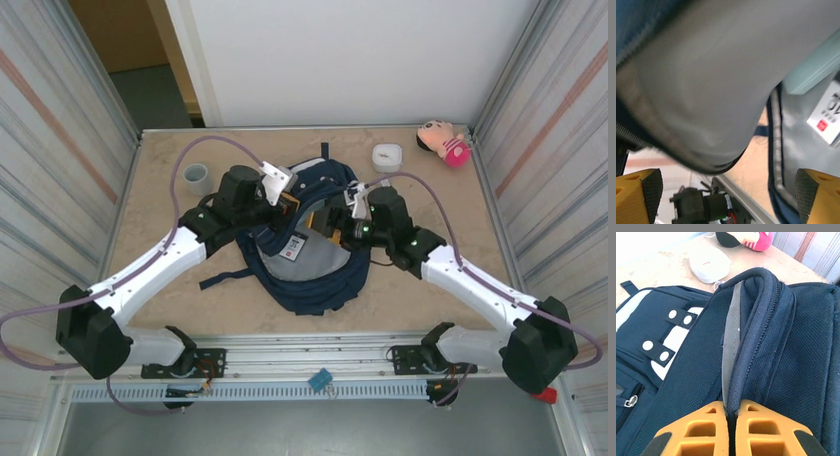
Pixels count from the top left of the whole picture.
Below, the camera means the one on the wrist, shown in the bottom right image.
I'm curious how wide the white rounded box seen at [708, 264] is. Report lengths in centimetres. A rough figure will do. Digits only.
10
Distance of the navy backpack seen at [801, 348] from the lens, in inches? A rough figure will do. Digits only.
4
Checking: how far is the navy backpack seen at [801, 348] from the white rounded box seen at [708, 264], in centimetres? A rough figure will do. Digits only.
44
